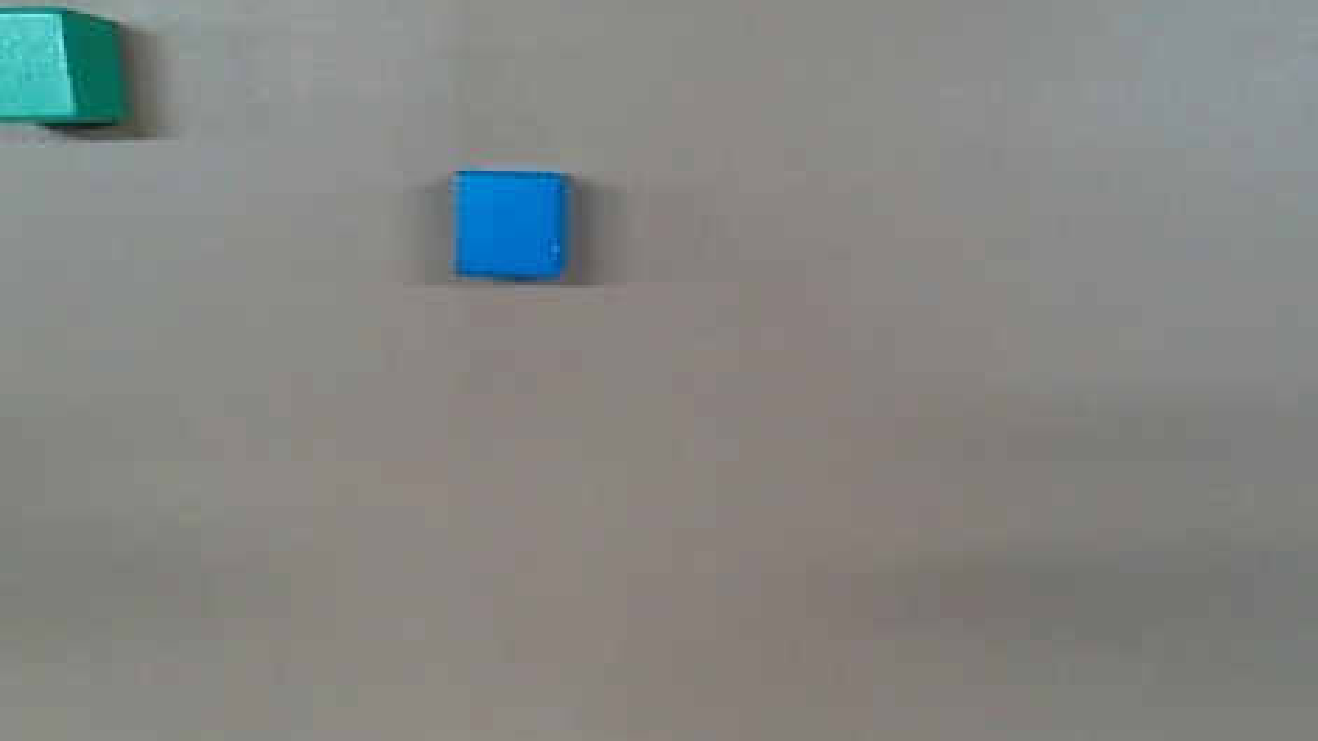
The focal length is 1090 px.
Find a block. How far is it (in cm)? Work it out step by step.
Location: (46, 68)
Edges: (41, 6), (41, 121)
Size in pixels = 121 − 6 = 115 px
Real size ≈ 5.1 cm
Depth = focal length × real size ÷ size in pixels = 1090 × 5.1 ÷ 115 = 48.3 cm
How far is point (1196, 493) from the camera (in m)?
0.59
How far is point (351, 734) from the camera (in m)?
0.64
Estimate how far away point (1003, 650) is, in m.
0.62
